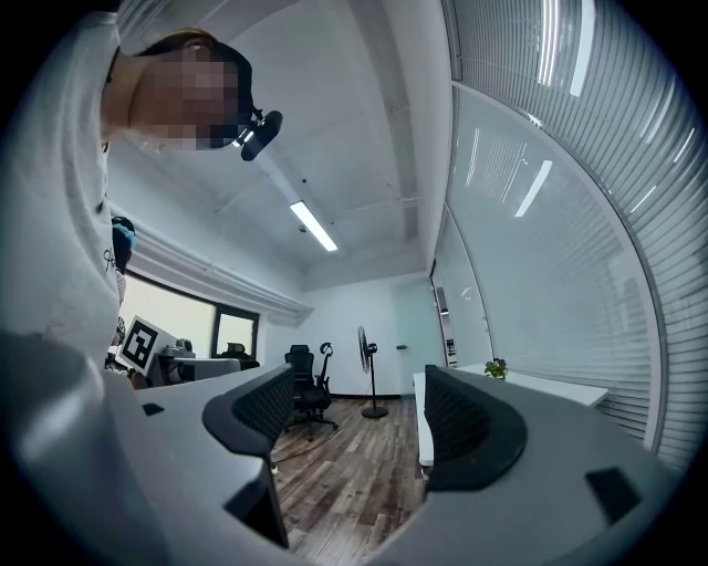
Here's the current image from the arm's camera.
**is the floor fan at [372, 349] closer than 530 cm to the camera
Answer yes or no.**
Yes.

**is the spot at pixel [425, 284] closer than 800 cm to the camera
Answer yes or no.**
Yes.

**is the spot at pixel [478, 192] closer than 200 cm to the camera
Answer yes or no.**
Yes.

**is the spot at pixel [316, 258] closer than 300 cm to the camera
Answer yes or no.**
No.

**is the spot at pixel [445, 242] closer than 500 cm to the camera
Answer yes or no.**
Yes.

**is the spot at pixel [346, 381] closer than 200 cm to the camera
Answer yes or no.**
No.

